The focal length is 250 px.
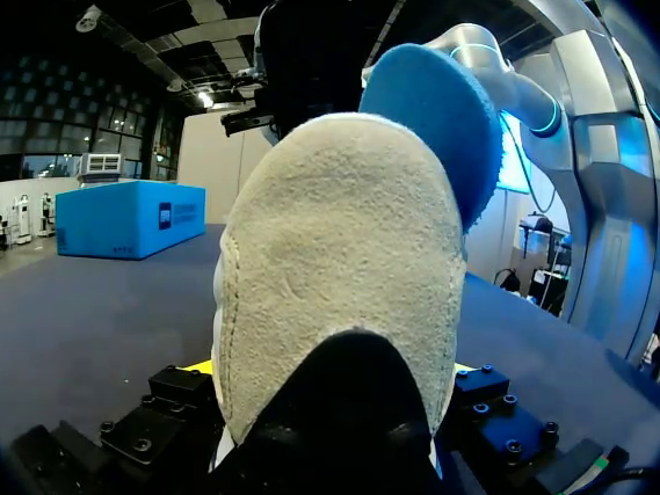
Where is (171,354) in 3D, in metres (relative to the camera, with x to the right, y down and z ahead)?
(-0.112, 0.073, 0.134)

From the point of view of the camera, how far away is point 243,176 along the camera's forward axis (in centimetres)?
233.3

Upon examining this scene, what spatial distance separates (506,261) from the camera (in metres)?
2.344

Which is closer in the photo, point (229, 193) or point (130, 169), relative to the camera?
point (229, 193)

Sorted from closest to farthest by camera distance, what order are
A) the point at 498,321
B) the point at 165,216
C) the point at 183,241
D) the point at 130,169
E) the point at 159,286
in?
the point at 498,321 → the point at 159,286 → the point at 165,216 → the point at 183,241 → the point at 130,169

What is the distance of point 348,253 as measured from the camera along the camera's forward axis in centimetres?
5.4

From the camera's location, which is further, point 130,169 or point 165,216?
point 130,169

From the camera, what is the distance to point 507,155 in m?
1.422

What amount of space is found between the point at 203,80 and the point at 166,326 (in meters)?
6.505

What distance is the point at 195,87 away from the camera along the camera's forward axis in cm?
443.7

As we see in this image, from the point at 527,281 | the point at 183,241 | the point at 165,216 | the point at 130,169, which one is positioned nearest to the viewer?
the point at 165,216

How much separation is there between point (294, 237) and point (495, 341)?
0.228 metres

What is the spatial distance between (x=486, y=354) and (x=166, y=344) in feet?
0.841

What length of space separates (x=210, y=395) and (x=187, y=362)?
0.089m

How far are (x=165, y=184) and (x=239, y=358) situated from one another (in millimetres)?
507

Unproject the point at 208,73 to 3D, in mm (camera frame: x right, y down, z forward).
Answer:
(-2777, -4066, 4075)

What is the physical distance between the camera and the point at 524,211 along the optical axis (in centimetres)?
224.6

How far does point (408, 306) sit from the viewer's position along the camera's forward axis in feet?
0.171

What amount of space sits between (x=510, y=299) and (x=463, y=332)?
17.7 centimetres

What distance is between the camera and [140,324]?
0.521 ft

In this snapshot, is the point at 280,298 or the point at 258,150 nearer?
the point at 280,298

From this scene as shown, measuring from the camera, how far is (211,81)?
4.414 meters

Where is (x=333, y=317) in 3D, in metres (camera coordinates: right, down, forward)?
(0.001, 0.015, 0.051)
